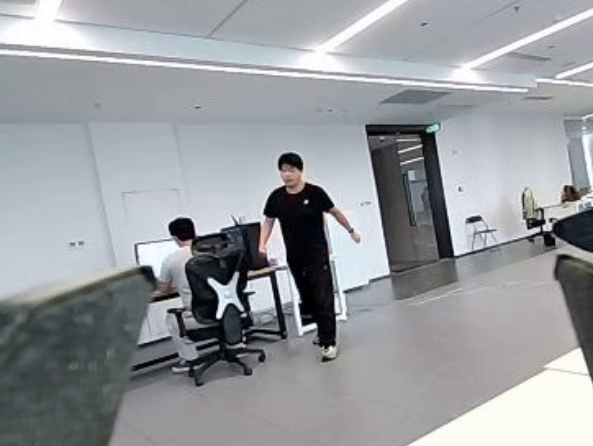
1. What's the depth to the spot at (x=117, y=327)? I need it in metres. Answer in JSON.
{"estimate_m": 0.080}
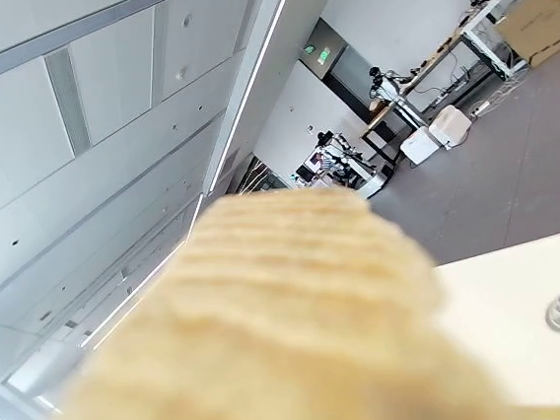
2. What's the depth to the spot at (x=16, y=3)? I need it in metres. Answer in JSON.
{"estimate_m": 1.521}
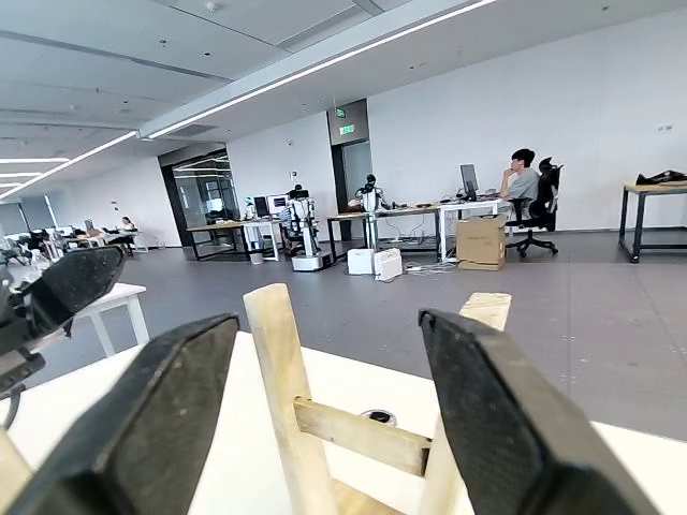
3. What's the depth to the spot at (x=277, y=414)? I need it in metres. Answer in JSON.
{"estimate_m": 0.191}
